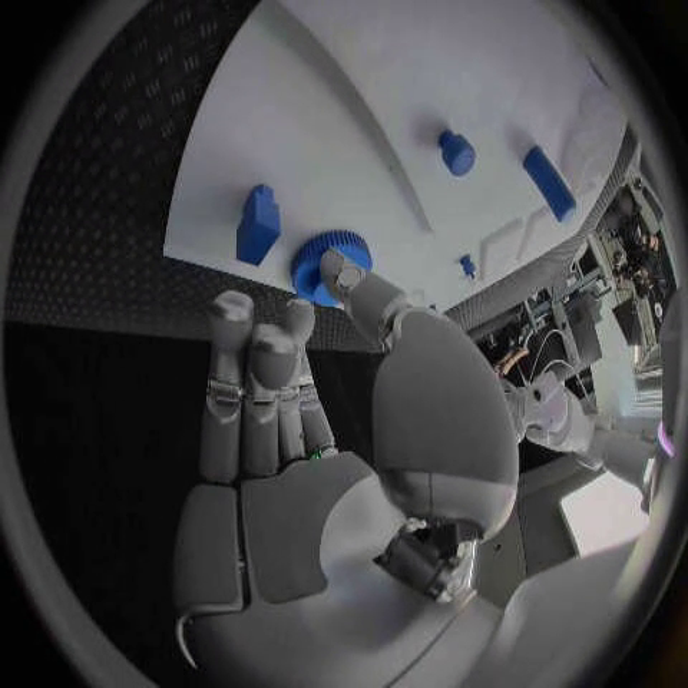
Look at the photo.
### whether the point at column 387, row 242 is farther from the viewer than the point at column 356, row 164
Answer yes or no.
Yes.

### quick q: the point at column 343, row 169 farther from cam than the point at column 473, row 241? Answer yes or no.
No.

### Estimate, in the real 3D scene, the distance from the point at column 255, row 248 to the point at column 473, row 241. Use centimeters.
The actual distance between the point at column 255, row 248 and the point at column 473, row 241 is close to 19.6 cm.

### Report the depth value at the point at column 443, row 217. Use centimeters.
The z-distance from the camera to the point at column 443, row 217 is 10.8 cm.

### Roughly how far is the point at column 443, row 217 from the point at column 343, row 169 in the actual scene (centimeters)?
The vector from the point at column 443, row 217 to the point at column 343, row 169 has a length of 7.3 cm.

